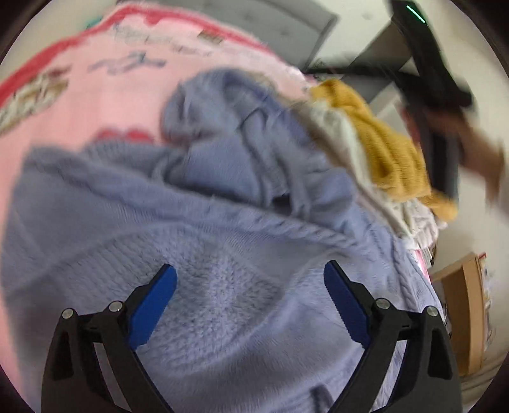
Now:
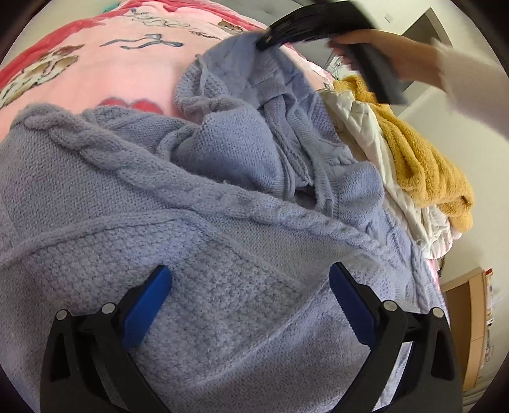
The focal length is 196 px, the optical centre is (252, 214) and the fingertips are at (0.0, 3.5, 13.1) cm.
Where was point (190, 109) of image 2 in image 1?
[177, 134]
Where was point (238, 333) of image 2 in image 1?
[235, 323]
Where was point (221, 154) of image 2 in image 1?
[207, 175]
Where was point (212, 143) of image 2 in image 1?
[198, 166]
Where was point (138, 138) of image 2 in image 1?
[136, 167]
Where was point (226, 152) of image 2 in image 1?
[211, 171]
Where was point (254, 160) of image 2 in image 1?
[235, 177]
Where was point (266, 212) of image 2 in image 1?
[248, 222]
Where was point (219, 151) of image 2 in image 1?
[205, 172]
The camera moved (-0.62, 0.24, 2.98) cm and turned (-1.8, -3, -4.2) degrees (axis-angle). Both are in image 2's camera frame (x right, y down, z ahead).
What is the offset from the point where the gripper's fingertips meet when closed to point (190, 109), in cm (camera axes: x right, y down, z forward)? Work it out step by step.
In image 1: (177, 134)
Lens distortion: too large to triangulate
Estimated depth ≈ 15.2 cm
Right of the camera ≈ -5.6 cm
Down from the camera ≈ -9.5 cm
From the fingertips = (right, down, depth) - fingertips = (-5.6, -9.5, 15.2) - (0.0, 3.5, 13.1) = (-5.6, -13.0, 2.1) cm
Would closing now pinch that exact spot? no
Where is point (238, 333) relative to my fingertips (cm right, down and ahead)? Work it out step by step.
In image 1: (235, 323)
Lens distortion: too large to triangulate
Estimated depth ≈ 8.9 cm
Right of the camera ≈ -0.7 cm
Down from the camera ≈ 6.3 cm
From the fingertips = (right, down, depth) - fingertips = (-0.7, 6.3, 8.9) - (0.0, 3.5, 13.1) = (-0.7, 2.8, -4.2) cm
Would closing now pinch that exact spot? maybe
